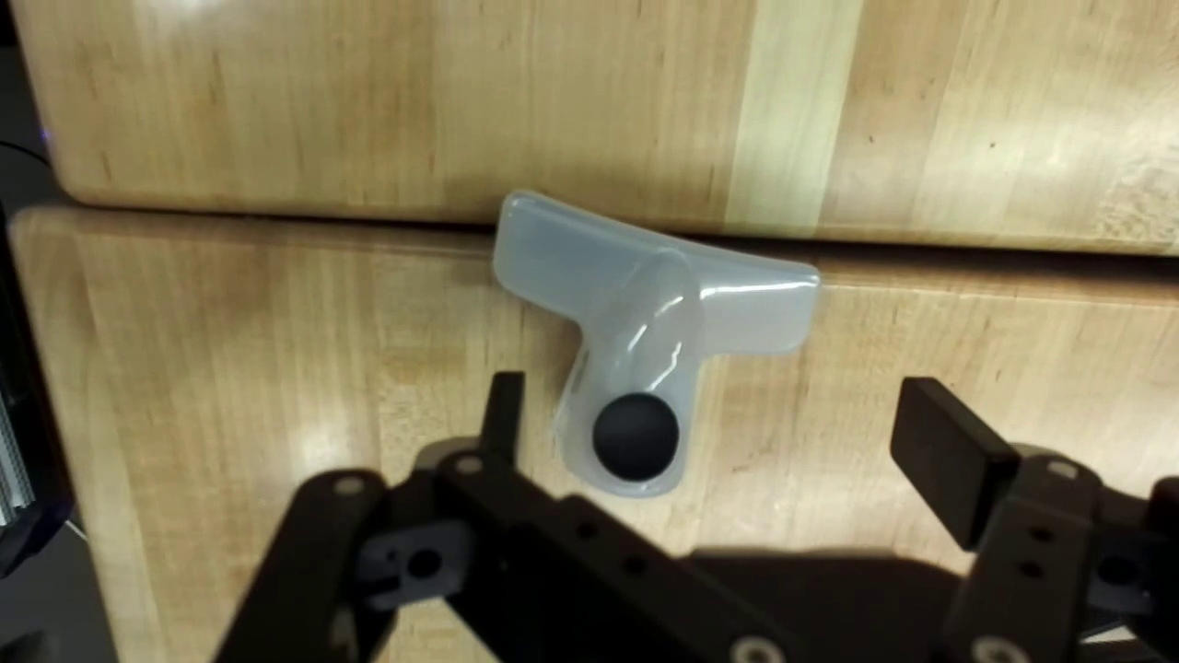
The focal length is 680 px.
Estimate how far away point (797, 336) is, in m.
0.176
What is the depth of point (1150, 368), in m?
0.206
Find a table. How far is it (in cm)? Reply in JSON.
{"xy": [275, 350], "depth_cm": 19.7}
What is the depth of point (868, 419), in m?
0.210
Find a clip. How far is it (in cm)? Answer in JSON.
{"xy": [641, 354], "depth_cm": 16.4}
